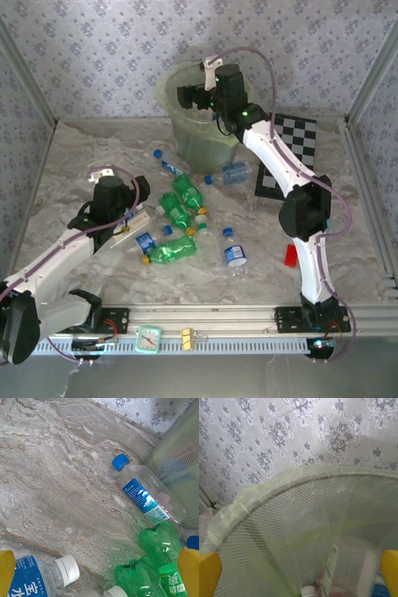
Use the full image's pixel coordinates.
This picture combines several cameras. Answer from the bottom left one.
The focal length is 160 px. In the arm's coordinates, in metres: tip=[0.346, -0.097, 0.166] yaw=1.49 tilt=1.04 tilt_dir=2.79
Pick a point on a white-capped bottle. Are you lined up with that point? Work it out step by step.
White-capped bottle: pixel (43, 575)
Going straight down, the gripper lands at: (57, 574)
Error right in the picture ≈ -0.016 m
Error up in the picture ≈ -0.002 m
Picture right, in the arm's axes = (cos(yaw), sin(yaw)) = (cos(1.49), sin(1.49)) = (0.081, 0.997)
Picture up, in the arm's axes = (-sin(yaw), cos(yaw)) = (-0.997, 0.081)
Move = error right × picture right + error up × picture up = -0.016 × (0.081, 0.997) + (-0.002) × (-0.997, 0.081) = (0.001, -0.016) m
New position = tip + move = (0.346, -0.097) + (0.001, -0.016) = (0.347, -0.113) m
Distance to move = √(0.001² + (-0.016)²) = 0.016 m
Lined up (within 0.02 m)? 0.016 < 0.02, so yes
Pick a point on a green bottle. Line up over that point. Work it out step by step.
Green bottle: pixel (153, 547)
Going straight down, the gripper lands at: (57, 574)
Error right in the picture ≈ 0.145 m
Error up in the picture ≈ 0.045 m
Picture right, in the arm's axes = (cos(yaw), sin(yaw)) = (cos(1.49), sin(1.49)) = (0.081, 0.997)
Picture up, in the arm's axes = (-sin(yaw), cos(yaw)) = (-0.997, 0.081)
Move = error right × picture right + error up × picture up = 0.145 × (0.081, 0.997) + 0.045 × (-0.997, 0.081) = (-0.033, 0.148) m
New position = tip + move = (0.346, -0.097) + (-0.033, 0.148) = (0.313, 0.051) m
Distance to move = √((-0.033)² + 0.148²) = 0.152 m
Lined up already (within 0.02 m)? 0.152 ≥ 0.02, so no
